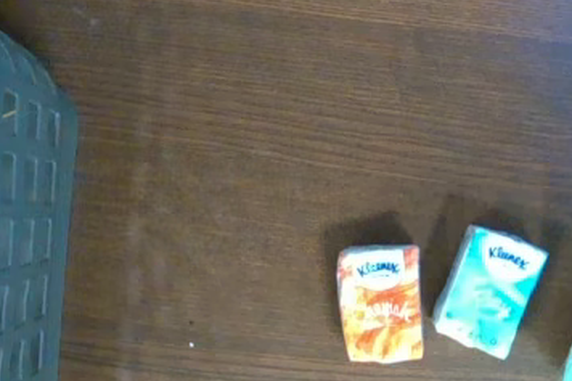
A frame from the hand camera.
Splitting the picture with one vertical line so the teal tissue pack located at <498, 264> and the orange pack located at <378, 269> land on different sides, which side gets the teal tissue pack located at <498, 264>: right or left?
right
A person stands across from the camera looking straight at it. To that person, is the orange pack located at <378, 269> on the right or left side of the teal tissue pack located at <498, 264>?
right
